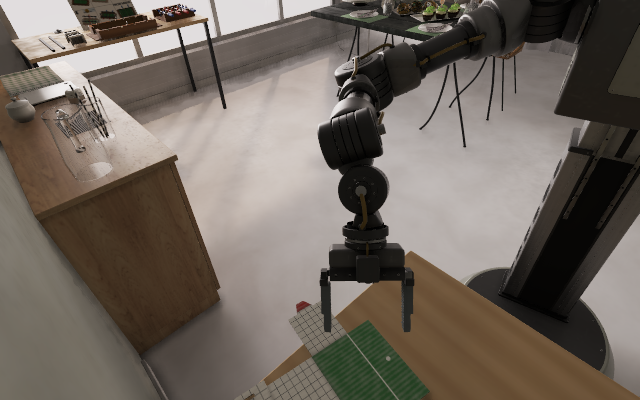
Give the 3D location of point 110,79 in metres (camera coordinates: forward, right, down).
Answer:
(3.088, -1.798, -1.034)

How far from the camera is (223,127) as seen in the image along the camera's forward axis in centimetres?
300.4

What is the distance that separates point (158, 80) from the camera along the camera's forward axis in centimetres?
336.1

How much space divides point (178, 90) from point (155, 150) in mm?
2603

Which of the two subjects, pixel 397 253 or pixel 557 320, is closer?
pixel 397 253

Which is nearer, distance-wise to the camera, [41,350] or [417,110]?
[41,350]

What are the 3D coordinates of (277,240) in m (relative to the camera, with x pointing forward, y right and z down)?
(1.978, -0.234, 0.223)

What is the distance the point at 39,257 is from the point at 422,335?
0.76 meters

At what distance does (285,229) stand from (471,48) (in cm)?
150.3

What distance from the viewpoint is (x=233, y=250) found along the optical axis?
76.22 inches

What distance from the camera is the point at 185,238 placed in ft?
4.56

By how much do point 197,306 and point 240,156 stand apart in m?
1.31

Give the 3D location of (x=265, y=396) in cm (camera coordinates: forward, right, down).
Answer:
(59.7, -9.0, 32.6)

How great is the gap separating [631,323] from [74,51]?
3337 mm

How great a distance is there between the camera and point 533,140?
8.643ft

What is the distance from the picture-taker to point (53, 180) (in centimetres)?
111.1

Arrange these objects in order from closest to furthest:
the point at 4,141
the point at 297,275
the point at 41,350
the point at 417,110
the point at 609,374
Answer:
the point at 41,350, the point at 609,374, the point at 4,141, the point at 297,275, the point at 417,110

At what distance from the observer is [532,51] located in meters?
4.04

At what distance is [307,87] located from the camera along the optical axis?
11.678 ft

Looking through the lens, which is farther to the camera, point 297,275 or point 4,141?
point 297,275

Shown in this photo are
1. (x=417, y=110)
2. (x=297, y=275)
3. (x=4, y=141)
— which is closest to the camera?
(x=4, y=141)

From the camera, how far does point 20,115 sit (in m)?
1.40

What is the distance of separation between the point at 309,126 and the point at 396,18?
1011mm
